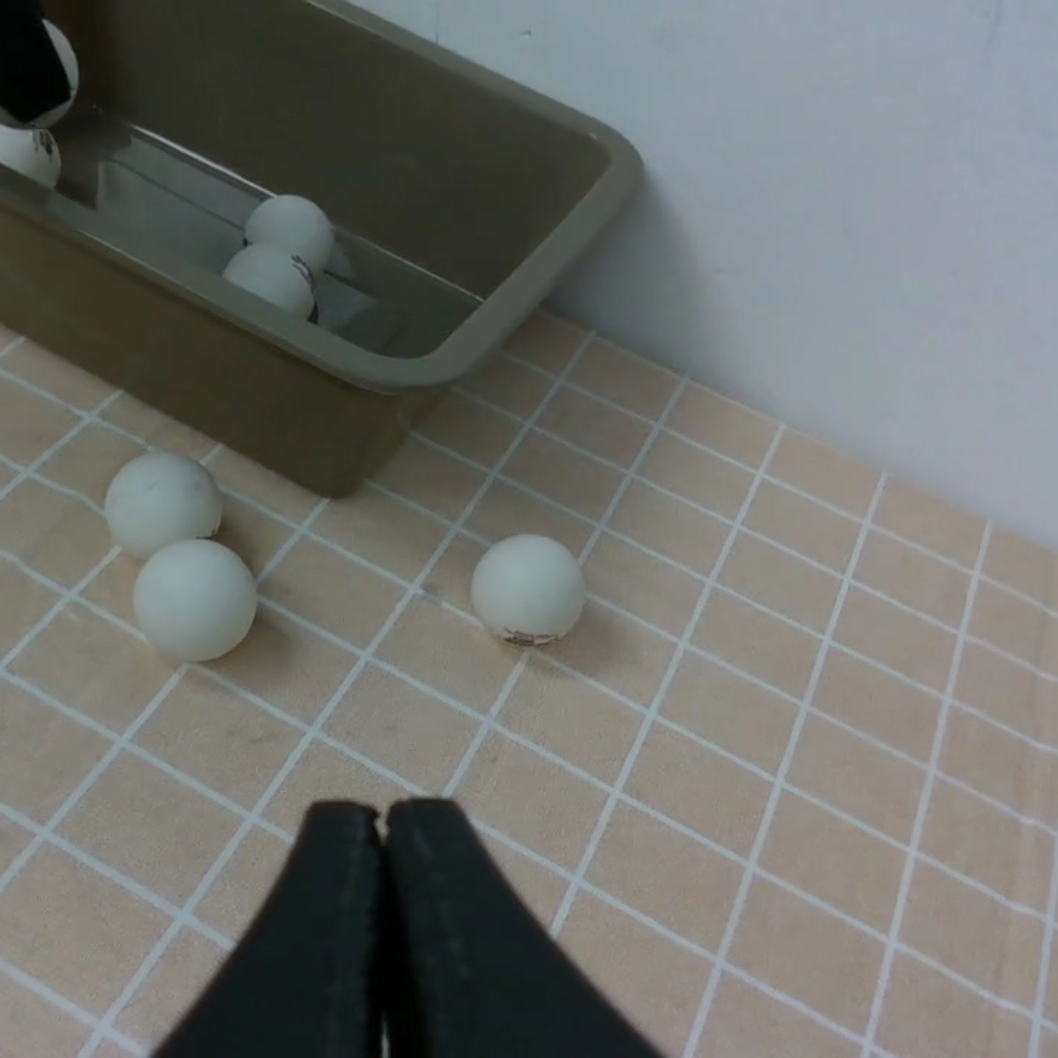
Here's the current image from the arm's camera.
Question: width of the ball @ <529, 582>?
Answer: ~3.9 cm

